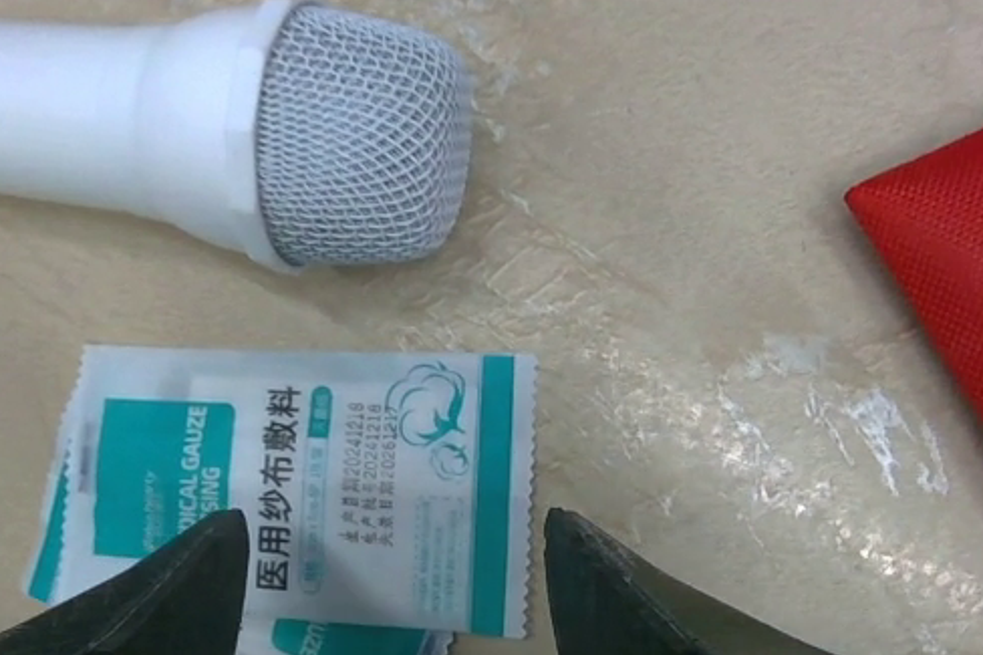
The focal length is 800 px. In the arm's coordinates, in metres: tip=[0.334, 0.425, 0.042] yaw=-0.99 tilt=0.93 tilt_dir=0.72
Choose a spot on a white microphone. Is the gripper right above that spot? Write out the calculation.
White microphone: at (293, 129)
Spot straight below the gripper: (410, 521)
Gap right in the picture ≈ -0.011 m
Gap up in the picture ≈ 0.066 m
Picture right, in the arm's axes = (cos(yaw), sin(yaw)) = (cos(-0.99), sin(-0.99)) = (0.549, -0.836)
Picture up, in the arm's axes = (-sin(yaw), cos(yaw)) = (0.836, 0.549)
Move = gap right × picture right + gap up × picture up = -0.011 × (0.549, -0.836) + 0.066 × (0.836, 0.549) = (0.049, 0.045) m
New position = tip + move = (0.334, 0.425) + (0.049, 0.045) = (0.383, 0.470) m
Distance to move = √(0.049² + 0.045²) = 0.067 m
Lined up (within 0.02 m)? 0.067 ≥ 0.02, so no
